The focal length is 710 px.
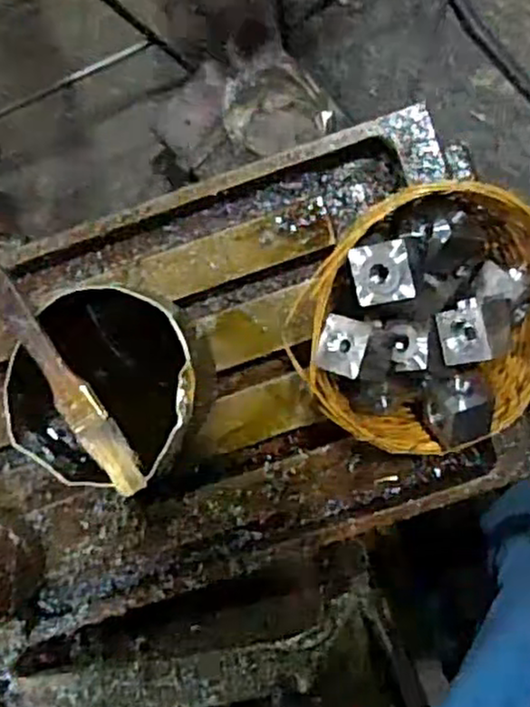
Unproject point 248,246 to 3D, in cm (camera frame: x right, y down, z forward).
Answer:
(-0.8, -6.4, 43.4)

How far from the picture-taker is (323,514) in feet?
1.524

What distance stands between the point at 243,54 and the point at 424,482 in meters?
0.868

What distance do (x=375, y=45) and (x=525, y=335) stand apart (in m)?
1.027

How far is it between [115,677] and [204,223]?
11.43 inches

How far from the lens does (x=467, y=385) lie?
366mm

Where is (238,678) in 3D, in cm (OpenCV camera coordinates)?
(-1.4, 20.2, 44.1)

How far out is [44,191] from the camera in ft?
4.506

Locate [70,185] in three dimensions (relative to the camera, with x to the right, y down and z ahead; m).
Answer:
(-0.353, -0.310, 1.362)

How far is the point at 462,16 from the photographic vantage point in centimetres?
119.8

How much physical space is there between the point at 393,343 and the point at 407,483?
0.133 m

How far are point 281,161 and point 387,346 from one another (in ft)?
0.451

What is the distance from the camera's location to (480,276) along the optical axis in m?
0.360

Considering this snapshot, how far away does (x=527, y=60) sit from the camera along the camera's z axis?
121.9 cm

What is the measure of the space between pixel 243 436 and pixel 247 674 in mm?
148

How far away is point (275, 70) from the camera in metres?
1.082

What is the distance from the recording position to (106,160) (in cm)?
134.0

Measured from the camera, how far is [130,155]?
1.327 m
